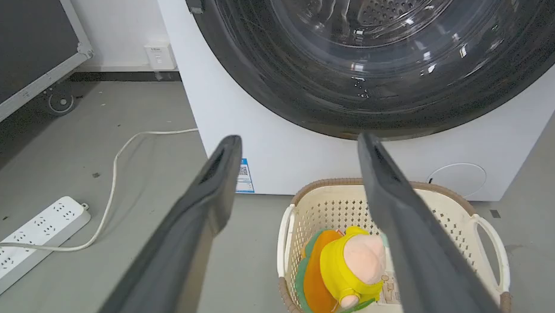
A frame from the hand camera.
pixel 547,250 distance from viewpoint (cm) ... 52.1
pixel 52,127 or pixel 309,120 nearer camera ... pixel 309,120
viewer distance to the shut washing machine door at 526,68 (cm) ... 32.8
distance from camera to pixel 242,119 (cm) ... 51.8
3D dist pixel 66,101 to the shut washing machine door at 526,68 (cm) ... 129.4
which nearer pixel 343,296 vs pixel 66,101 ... pixel 343,296
